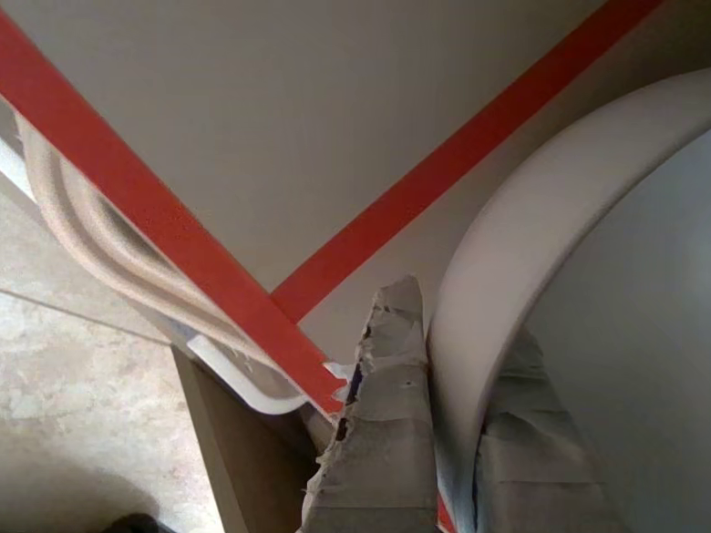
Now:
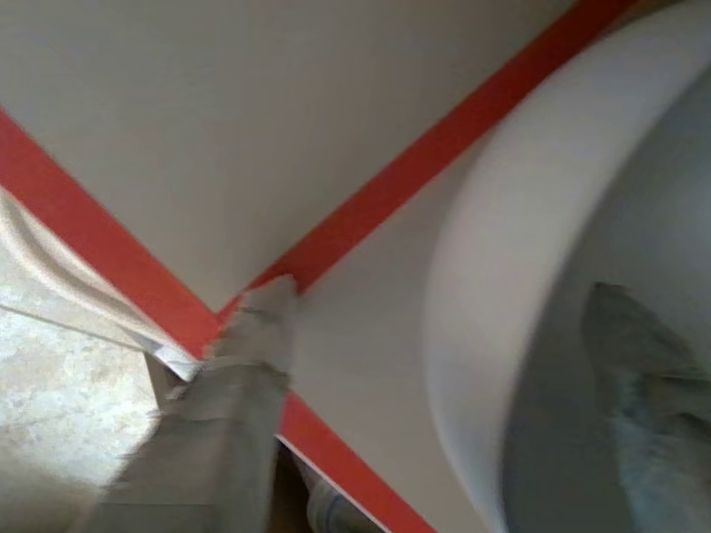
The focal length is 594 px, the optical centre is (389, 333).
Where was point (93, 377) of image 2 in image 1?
[120, 371]
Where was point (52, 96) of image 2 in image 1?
[131, 83]
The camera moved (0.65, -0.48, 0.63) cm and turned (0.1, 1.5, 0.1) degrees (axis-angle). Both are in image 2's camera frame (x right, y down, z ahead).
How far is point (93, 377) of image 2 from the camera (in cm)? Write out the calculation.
Match in image 1: (120, 371)
Lens distortion: small
With the camera's turn undone = (120, 371) rotated by (-0.1, -1.5, -0.1) degrees = (101, 373)
Disparity in x = 101 - 93 = 8 px, too small to triangulate
Depth by eye ≈ 62.1 cm
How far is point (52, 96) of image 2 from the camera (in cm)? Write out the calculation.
Match in image 1: (131, 83)
Lens distortion: small
With the camera's turn undone = (131, 83) rotated by (-0.1, -1.5, -0.1) degrees = (112, 82)
Disparity in x = 112 - 52 = 60 px
Pixels from centre = 112 - 389 = -277 px
Depth = (focal length × move right - pixels from centre × move ahead) / disparity = (594 × 0.65 - (-277) × 0.63) / 60 = (386.1 - (-174.51)) / 60 = 560.61 / 60 = 9.3 cm
